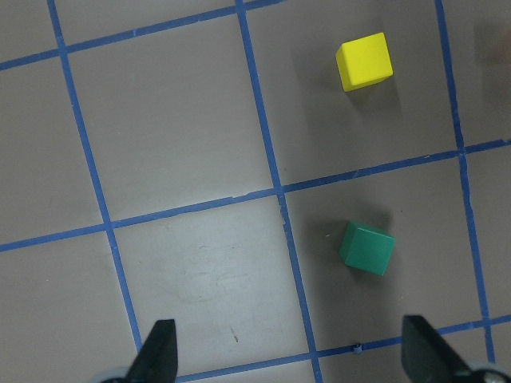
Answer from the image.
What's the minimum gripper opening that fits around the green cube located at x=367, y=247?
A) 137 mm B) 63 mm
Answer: B
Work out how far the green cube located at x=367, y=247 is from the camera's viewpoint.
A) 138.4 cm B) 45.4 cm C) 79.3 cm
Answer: B
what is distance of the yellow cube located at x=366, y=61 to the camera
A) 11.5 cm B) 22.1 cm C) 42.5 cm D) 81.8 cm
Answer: C
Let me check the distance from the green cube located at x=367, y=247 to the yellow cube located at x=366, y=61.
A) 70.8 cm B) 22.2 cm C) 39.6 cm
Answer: B
